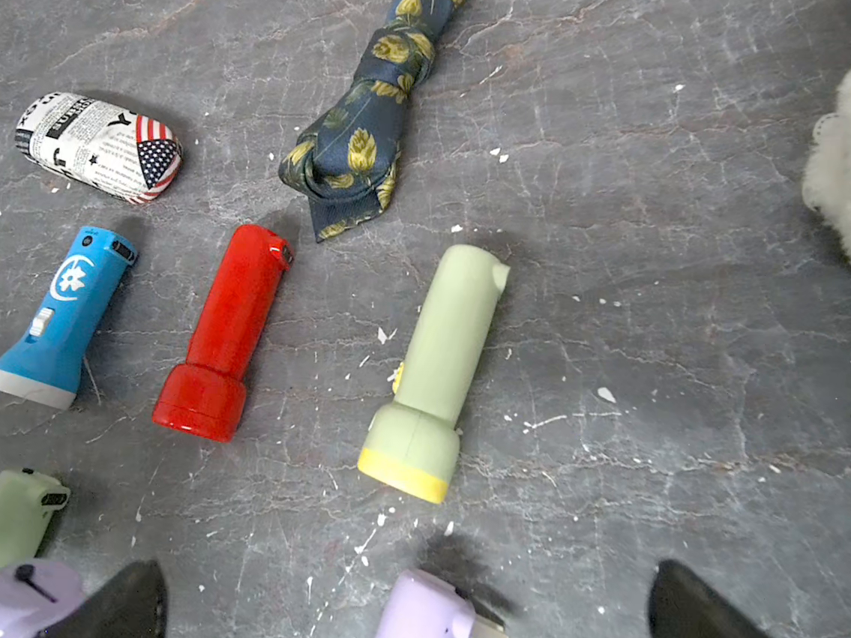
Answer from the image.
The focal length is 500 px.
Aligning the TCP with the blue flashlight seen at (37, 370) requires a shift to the left.
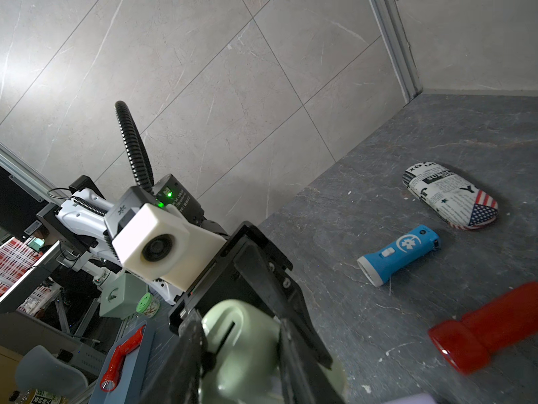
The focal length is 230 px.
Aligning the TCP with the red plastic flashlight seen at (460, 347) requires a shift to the right.
